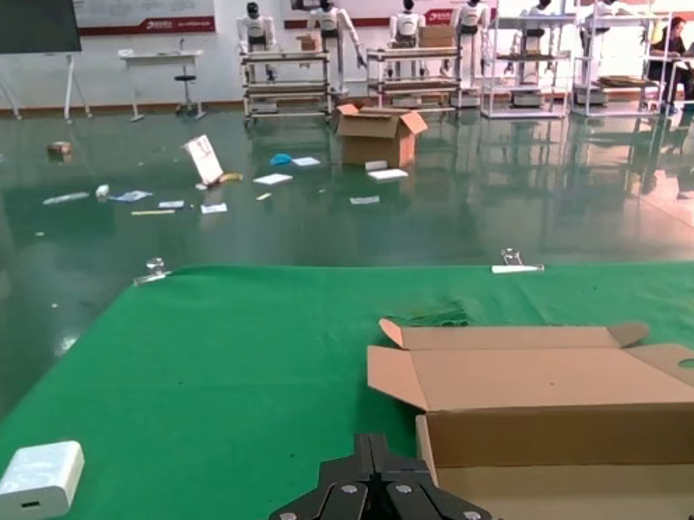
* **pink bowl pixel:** Not in frame.
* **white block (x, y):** <37, 480>
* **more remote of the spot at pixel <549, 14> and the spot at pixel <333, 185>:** The spot at pixel <549, 14>.
